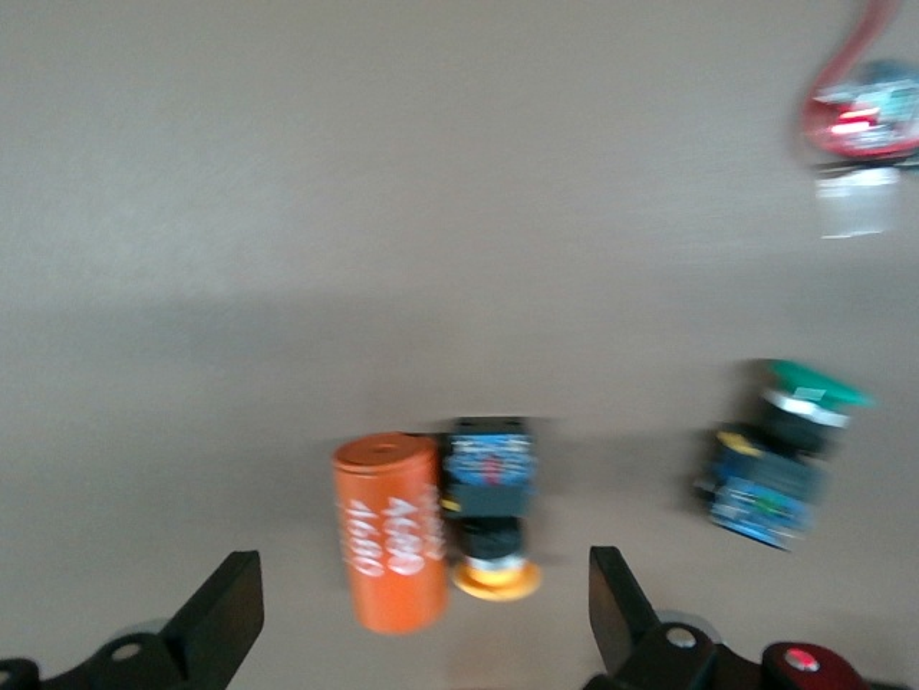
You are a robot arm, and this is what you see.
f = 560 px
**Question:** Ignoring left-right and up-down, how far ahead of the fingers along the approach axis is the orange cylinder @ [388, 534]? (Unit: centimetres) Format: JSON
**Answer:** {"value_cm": 7.7}

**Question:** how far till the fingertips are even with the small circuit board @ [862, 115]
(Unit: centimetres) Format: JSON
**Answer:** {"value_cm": 7.7}

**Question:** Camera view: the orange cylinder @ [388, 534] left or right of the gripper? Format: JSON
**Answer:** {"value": "left"}

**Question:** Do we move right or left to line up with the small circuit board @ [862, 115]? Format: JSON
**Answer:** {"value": "right"}

